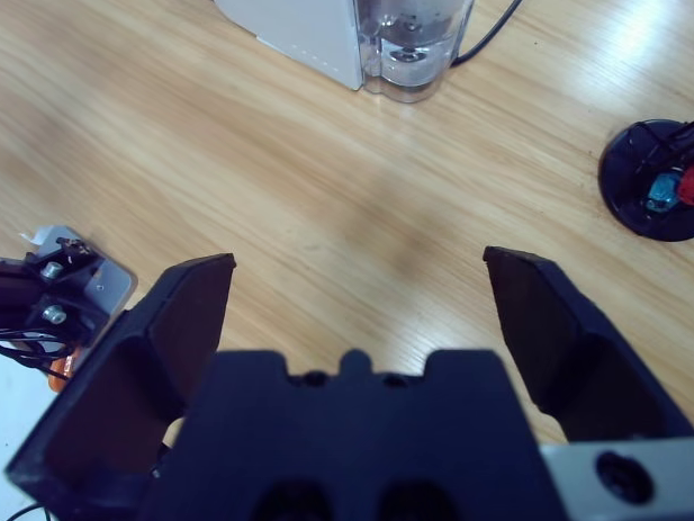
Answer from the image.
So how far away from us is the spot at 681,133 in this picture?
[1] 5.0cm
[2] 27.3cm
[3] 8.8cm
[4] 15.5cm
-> 2
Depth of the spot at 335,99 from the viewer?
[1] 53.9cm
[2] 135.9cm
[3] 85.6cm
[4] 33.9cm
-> 4
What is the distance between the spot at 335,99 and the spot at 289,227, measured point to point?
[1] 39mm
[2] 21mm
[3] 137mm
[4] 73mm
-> 3
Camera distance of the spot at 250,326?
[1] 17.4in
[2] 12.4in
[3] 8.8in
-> 2
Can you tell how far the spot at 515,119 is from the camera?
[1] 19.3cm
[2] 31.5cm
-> 2
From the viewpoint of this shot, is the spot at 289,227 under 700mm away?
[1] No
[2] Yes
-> 2
